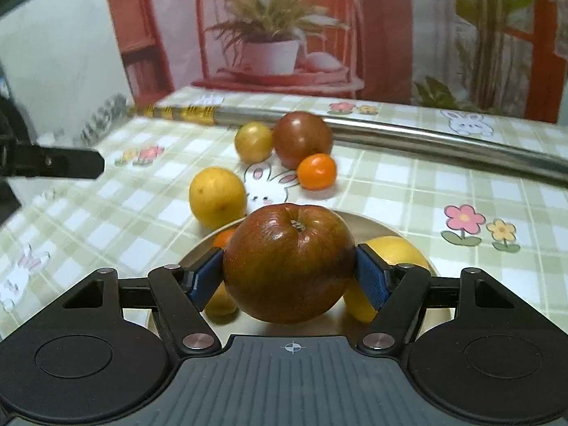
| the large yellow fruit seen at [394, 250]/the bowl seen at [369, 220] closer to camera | The large yellow fruit |
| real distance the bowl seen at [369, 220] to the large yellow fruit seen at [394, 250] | 7 centimetres |
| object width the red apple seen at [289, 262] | 6 centimetres |
